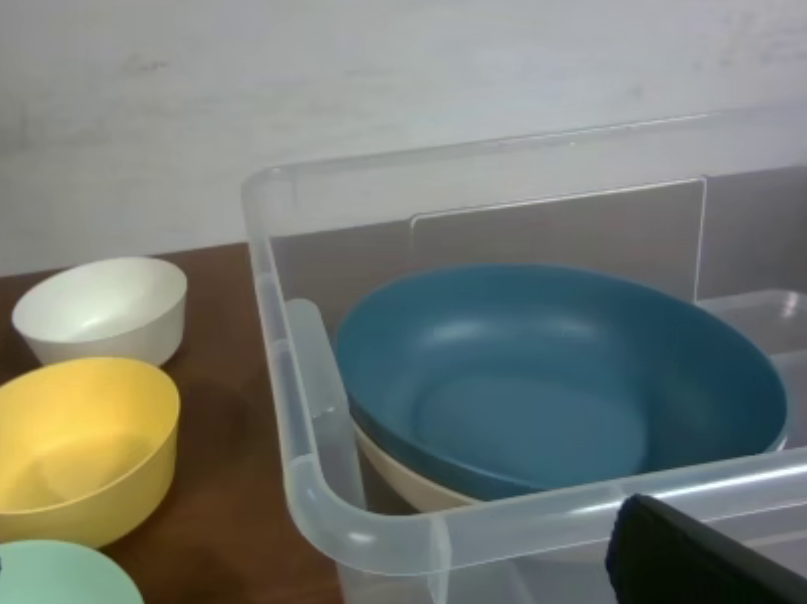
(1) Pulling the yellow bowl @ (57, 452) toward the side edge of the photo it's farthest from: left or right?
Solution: Right.
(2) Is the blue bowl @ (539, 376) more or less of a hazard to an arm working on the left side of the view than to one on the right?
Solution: Less.
